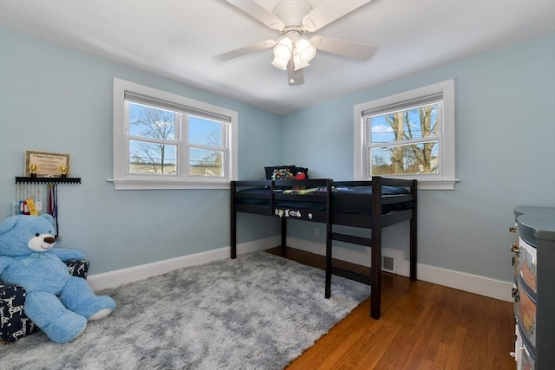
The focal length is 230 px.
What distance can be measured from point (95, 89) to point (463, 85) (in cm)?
326

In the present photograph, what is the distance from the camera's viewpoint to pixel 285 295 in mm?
1885

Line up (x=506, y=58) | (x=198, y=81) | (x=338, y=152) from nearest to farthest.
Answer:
(x=506, y=58), (x=198, y=81), (x=338, y=152)

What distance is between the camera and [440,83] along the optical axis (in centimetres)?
212

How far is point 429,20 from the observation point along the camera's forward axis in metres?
1.52

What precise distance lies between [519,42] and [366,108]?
4.05ft

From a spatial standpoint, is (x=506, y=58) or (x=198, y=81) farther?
(x=198, y=81)

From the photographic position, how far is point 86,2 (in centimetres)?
140

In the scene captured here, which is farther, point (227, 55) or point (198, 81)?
point (198, 81)

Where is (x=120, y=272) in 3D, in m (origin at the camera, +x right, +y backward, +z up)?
(-1.45, -2.10, -0.81)

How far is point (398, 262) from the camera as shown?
2.38 metres

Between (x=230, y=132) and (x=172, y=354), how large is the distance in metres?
2.36

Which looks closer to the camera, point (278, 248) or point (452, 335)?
point (452, 335)

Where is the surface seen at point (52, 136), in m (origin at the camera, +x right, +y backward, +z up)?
(-1.78, -1.79, 0.39)

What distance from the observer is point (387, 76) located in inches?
92.1

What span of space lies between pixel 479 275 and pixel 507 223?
0.50 meters

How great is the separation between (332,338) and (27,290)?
6.30 feet

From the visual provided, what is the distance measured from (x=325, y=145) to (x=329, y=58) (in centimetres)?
121

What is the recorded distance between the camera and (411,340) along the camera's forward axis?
1.39m

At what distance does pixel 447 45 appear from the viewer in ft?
5.95

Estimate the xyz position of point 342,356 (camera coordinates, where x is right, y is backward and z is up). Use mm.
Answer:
(363, -1254, -952)

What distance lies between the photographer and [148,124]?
235 cm

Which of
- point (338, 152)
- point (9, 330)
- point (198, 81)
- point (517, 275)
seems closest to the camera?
point (517, 275)
